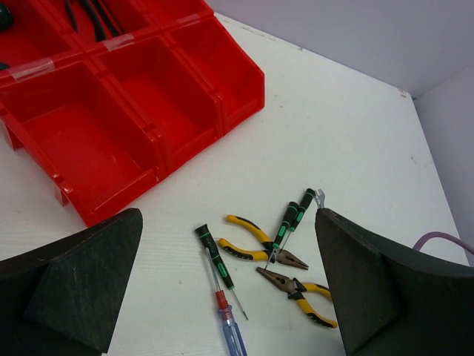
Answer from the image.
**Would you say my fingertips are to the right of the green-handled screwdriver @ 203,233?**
yes

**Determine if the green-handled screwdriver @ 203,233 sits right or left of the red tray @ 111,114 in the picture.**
right

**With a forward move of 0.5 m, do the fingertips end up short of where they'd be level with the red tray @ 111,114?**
no

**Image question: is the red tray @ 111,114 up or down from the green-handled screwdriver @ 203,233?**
up

